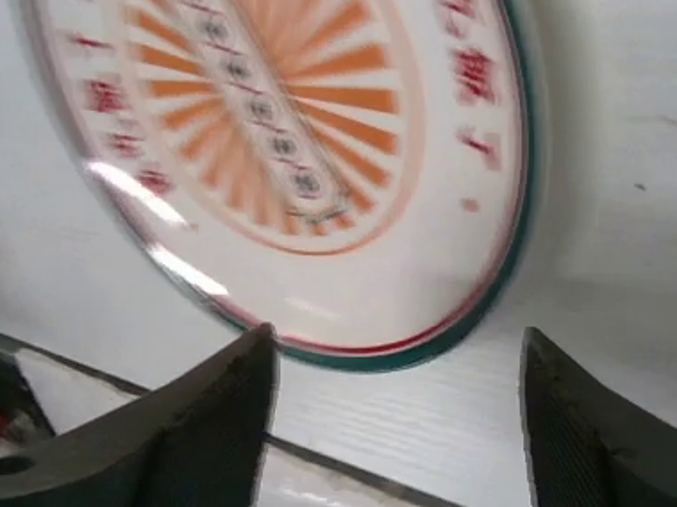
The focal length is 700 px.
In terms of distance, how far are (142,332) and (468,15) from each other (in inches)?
9.36

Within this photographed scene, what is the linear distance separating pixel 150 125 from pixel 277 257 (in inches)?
2.48

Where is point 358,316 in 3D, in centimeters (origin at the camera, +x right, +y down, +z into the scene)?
(0.7, 2.1, 23.4)

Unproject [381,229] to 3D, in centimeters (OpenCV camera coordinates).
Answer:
(1.3, -0.7, 20.6)

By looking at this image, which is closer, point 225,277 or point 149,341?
point 225,277

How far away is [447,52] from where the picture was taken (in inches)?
6.41

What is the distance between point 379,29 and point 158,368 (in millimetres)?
229

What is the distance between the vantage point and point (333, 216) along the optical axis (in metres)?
0.216

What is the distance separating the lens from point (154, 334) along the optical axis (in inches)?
13.08

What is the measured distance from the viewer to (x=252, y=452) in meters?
0.131

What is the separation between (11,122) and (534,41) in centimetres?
24.1

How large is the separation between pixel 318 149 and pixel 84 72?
0.104m

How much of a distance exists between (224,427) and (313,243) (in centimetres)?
12.1

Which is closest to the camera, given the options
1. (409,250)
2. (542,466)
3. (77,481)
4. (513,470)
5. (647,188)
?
(77,481)

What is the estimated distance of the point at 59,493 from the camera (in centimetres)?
6.7

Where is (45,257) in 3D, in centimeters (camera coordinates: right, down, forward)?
(-14.2, 0.2, 36.2)

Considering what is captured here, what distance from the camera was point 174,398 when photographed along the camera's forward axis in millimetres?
105

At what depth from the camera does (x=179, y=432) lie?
0.094 metres

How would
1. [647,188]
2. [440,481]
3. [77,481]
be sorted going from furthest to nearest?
1. [440,481]
2. [647,188]
3. [77,481]

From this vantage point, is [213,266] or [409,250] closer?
[409,250]

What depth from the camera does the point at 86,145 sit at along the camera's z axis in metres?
0.284

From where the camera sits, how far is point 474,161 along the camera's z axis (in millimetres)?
173
